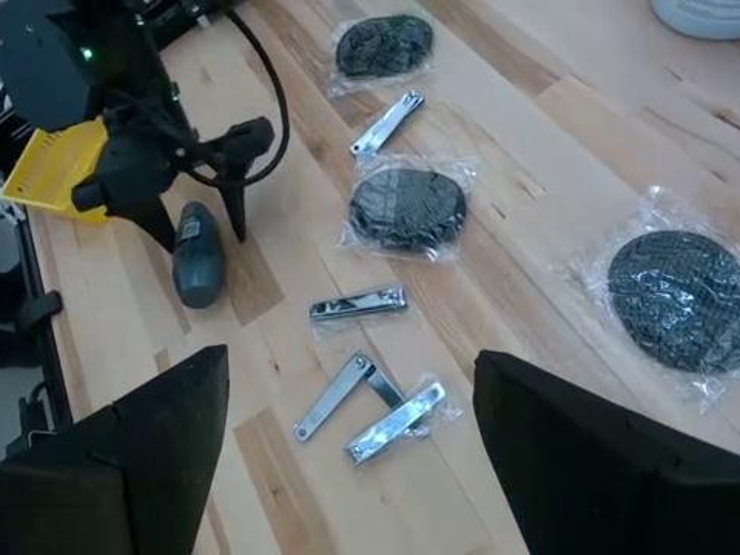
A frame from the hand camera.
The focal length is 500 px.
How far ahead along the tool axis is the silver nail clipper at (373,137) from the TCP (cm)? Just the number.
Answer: 36.8
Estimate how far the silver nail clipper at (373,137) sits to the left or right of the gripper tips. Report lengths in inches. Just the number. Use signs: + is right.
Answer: +2.0
